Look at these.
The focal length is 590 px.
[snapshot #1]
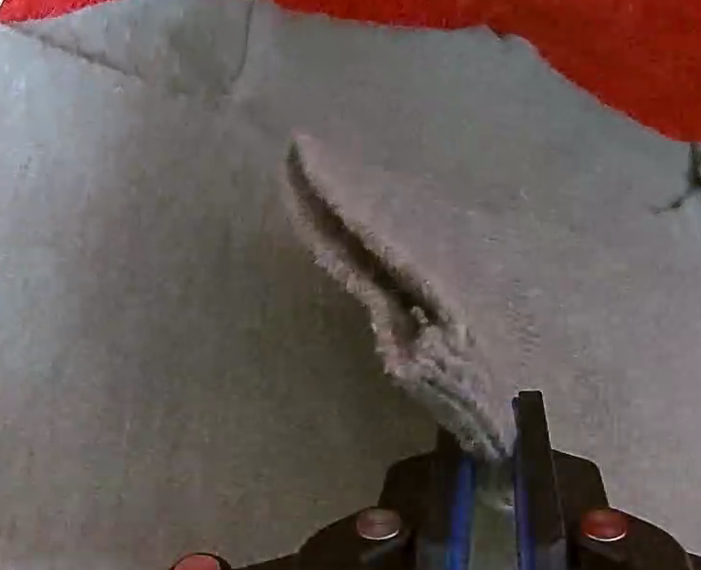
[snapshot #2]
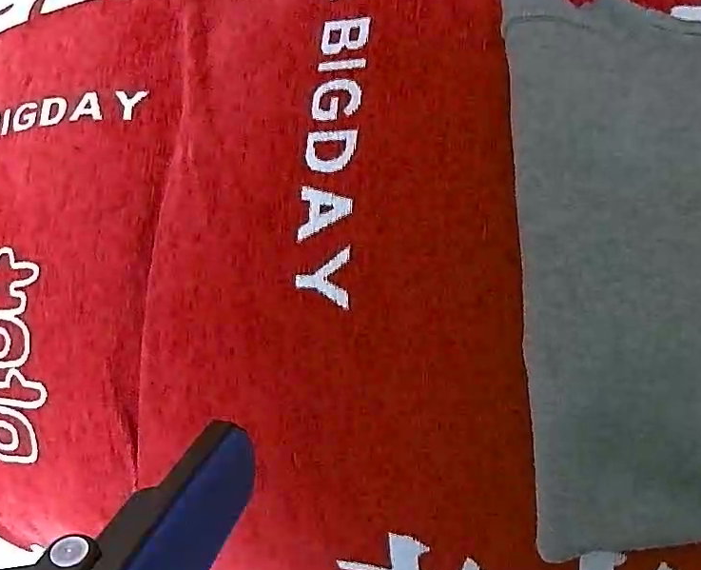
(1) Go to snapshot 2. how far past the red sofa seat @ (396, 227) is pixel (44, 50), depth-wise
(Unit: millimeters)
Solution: Around 144mm deeper.
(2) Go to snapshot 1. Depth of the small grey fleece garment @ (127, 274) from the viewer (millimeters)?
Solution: The depth is 161mm.
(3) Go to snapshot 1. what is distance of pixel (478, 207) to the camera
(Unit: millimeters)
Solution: Depth: 210mm.
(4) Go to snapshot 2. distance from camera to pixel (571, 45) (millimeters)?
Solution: Estimated at 278mm.
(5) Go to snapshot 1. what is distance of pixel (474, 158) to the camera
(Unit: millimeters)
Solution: I'd say 214mm.
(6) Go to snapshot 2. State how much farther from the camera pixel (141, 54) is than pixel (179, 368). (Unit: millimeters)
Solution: 68mm, approximately.
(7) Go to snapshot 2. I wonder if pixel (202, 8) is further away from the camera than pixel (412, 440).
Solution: yes
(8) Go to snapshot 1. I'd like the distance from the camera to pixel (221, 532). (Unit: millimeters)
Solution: Around 148mm.
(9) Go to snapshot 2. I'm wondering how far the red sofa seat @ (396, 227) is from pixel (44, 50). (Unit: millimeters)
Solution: Around 403mm.
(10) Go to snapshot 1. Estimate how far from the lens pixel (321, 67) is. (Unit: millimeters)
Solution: About 196mm from the camera.
